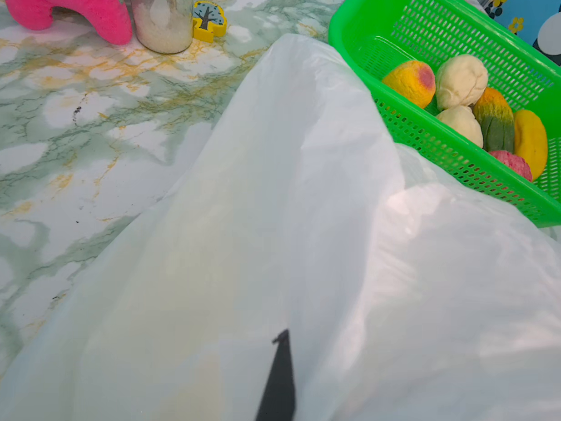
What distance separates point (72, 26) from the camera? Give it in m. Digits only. 0.329
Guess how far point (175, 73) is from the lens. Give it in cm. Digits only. 34.4
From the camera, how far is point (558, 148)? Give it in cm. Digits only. 42.0
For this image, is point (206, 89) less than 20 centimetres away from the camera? No
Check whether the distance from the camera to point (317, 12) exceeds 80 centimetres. No
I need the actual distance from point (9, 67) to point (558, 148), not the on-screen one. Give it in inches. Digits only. 26.8
